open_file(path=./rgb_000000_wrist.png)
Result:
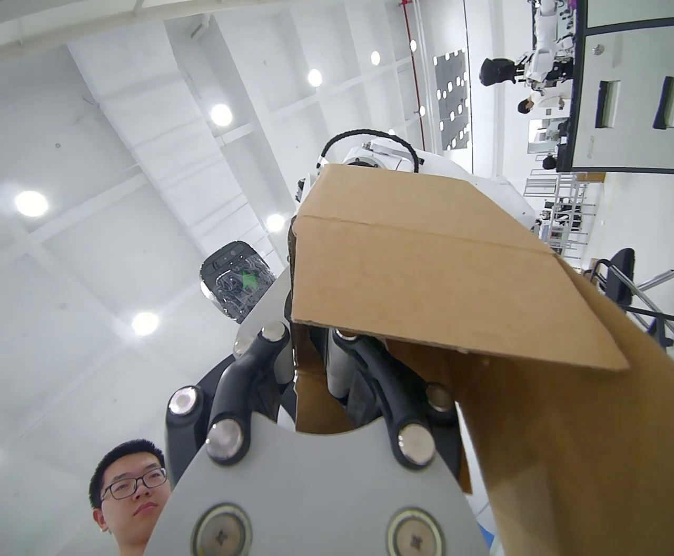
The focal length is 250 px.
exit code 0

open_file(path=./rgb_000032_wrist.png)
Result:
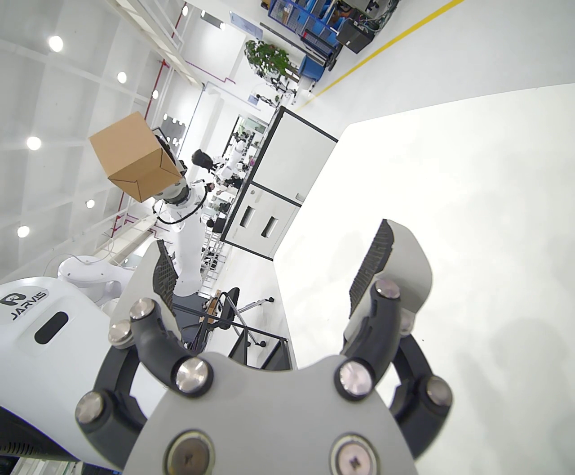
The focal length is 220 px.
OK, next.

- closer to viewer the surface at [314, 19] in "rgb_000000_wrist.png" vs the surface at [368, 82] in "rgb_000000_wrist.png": surface at [314, 19] in "rgb_000000_wrist.png"
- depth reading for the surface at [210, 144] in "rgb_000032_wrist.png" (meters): 5.76
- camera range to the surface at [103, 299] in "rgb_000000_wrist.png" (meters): 3.09
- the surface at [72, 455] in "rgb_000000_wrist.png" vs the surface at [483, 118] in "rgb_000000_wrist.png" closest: surface at [72, 455] in "rgb_000000_wrist.png"
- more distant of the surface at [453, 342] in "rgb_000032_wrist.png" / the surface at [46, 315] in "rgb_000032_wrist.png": surface at [46, 315] in "rgb_000032_wrist.png"
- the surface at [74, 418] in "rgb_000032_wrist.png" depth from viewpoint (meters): 0.28
